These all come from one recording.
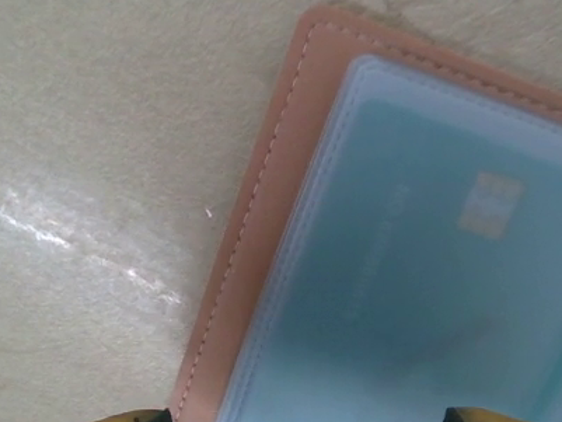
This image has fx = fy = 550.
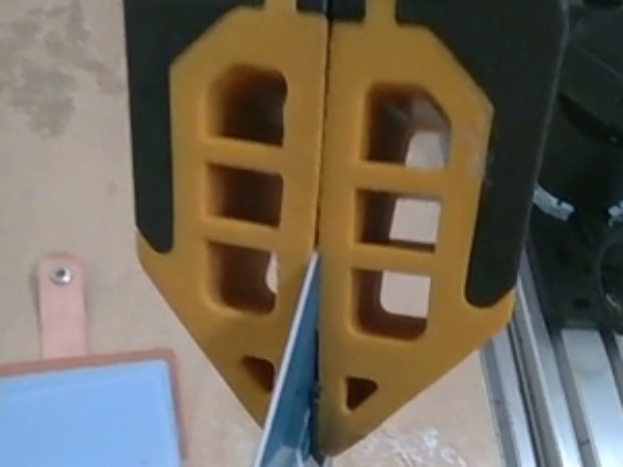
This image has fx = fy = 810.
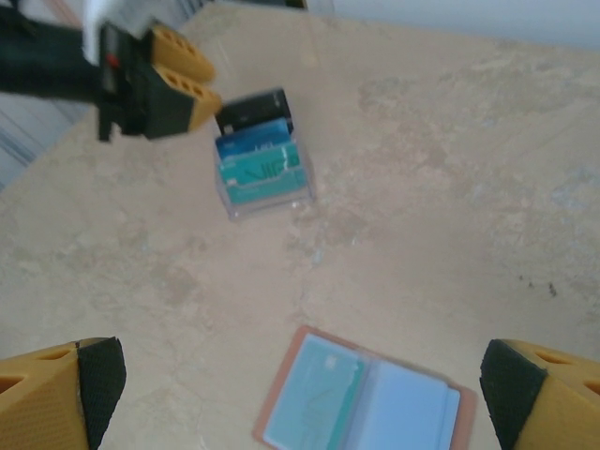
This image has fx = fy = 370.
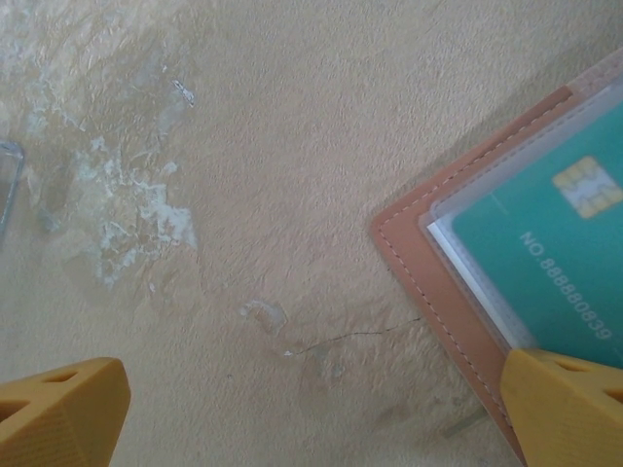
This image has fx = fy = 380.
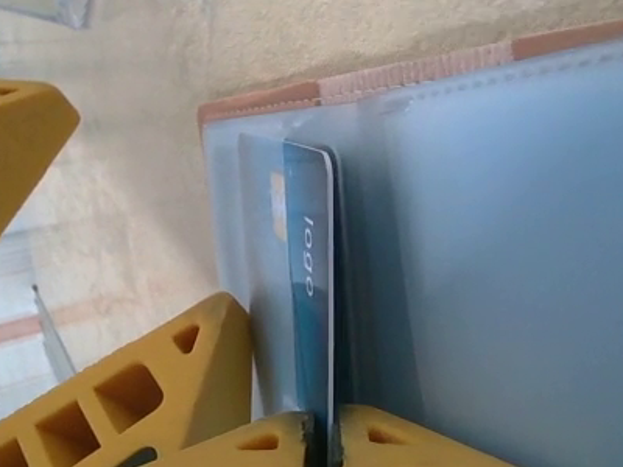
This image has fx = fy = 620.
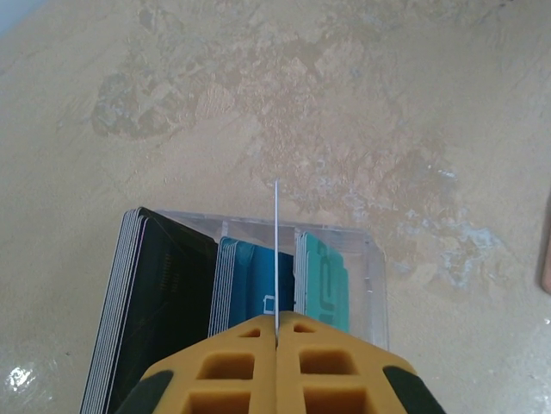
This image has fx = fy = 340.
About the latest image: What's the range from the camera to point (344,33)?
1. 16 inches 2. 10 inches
2

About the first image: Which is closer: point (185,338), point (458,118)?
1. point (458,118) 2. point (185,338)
1

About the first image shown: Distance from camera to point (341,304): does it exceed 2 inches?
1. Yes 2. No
1

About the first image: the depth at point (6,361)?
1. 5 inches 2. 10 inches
1

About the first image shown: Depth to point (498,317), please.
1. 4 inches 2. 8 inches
1

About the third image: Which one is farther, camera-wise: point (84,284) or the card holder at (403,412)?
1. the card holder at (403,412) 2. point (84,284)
2

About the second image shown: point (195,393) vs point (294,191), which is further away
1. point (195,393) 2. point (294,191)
1

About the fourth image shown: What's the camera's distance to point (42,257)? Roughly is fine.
5 inches

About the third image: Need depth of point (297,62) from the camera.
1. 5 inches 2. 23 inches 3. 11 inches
2

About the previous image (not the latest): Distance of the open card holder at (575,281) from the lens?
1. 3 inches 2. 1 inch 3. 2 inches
1

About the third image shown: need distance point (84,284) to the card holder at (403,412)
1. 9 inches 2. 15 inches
2

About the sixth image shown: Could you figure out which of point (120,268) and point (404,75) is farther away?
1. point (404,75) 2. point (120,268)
1

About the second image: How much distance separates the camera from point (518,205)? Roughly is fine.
4 inches

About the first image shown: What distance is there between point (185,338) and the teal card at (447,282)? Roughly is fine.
2 inches

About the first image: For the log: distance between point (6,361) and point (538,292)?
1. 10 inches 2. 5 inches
2

